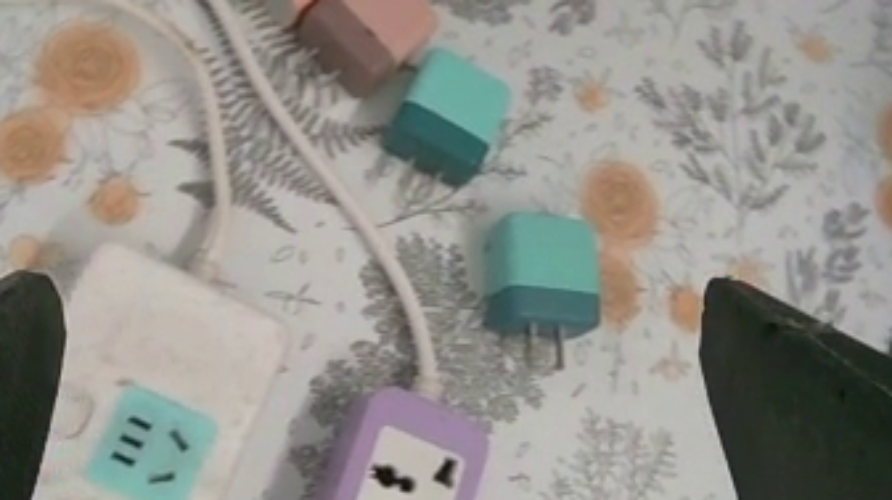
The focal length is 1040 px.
> Nudging the blue outlet so it sits further from the image's vertical centre line means moving it which way, right or left?
a: left
b: right
a
> Would the blue outlet be cut away before the middle if you cropped the photo bit by bit from its left side?
a: no
b: yes
b
